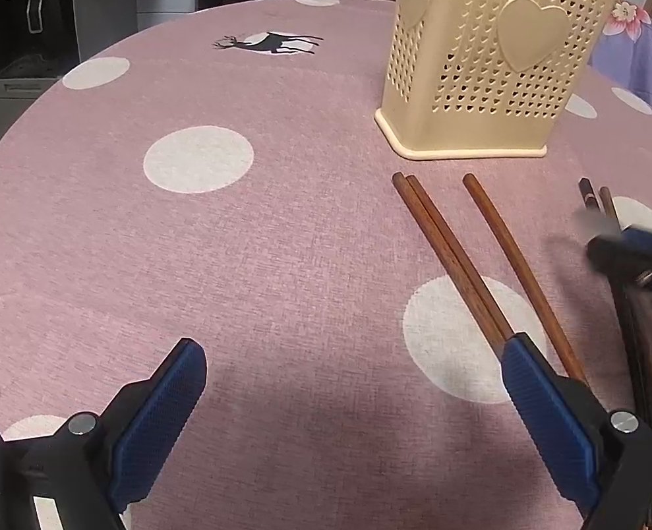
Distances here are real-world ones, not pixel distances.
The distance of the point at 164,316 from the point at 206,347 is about 1.0 in.
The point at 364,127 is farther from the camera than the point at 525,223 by 1.9 in.
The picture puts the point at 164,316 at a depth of 6.6 in.
